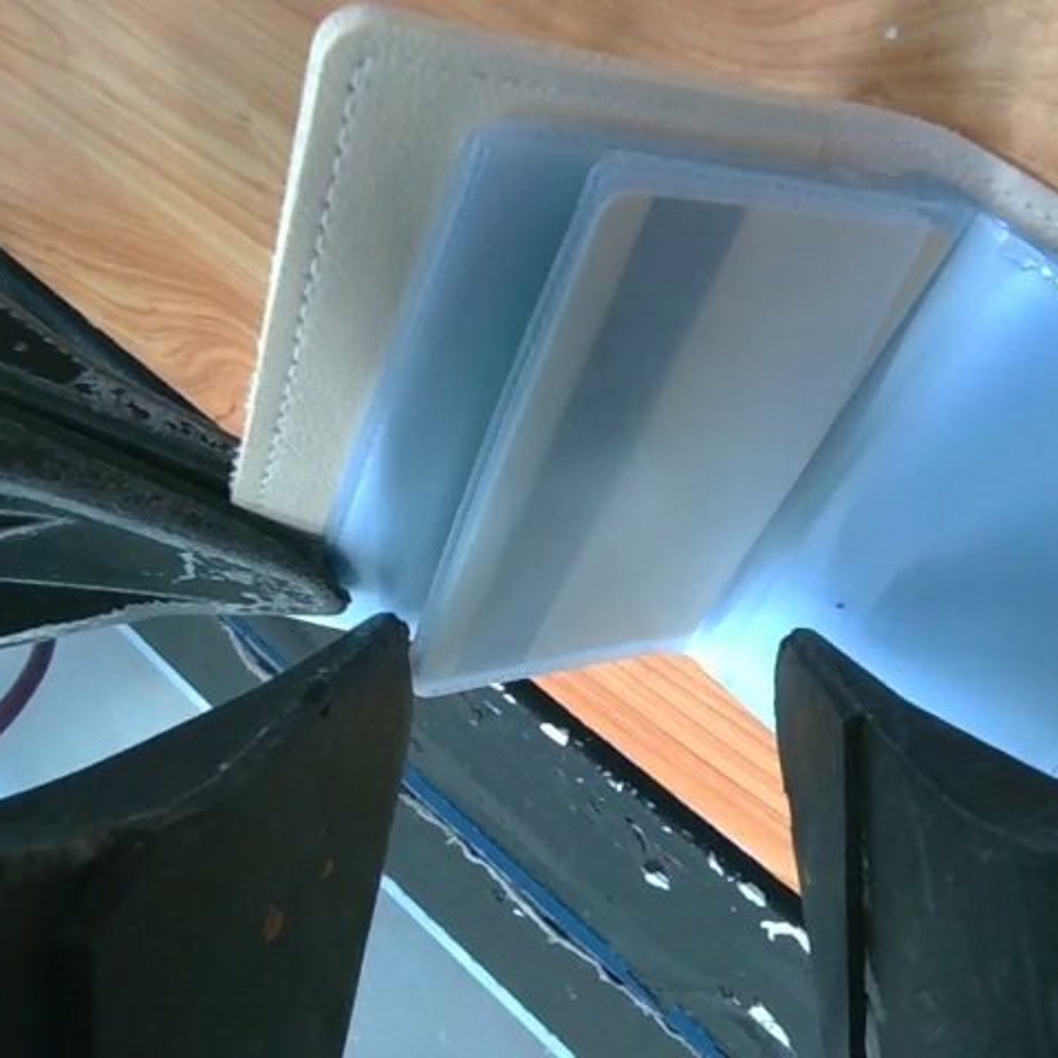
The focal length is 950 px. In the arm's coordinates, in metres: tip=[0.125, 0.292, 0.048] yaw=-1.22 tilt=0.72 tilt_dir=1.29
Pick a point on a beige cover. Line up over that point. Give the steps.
Beige cover: at (415, 78)
Where the gripper would land: (592, 638)
Gap right in the image ≈ 0.009 m (measured in the arm's xy plane; from this camera angle, the point appears left of the landing spot)
Gap up in the image ≈ 0.081 m
Image right, in the arm's axes = (cos(yaw), sin(yaw)) = (cos(-1.22), sin(-1.22)) = (0.344, -0.939)
Image up, in the arm's axes = (-sin(yaw), cos(yaw)) = (0.939, 0.344)
Move = gap right × image right + gap up × image up = 0.009 × (0.344, -0.939) + 0.081 × (0.939, 0.344) = (0.079, 0.019) m
Target = tip + move = (0.125, 0.292) + (0.079, 0.019) = (0.204, 0.311) m
Distance to move = √(0.079² + 0.019²) = 0.081 m
Lined up to begin with (within 0.02 m)? 0.081 ≥ 0.02, so no
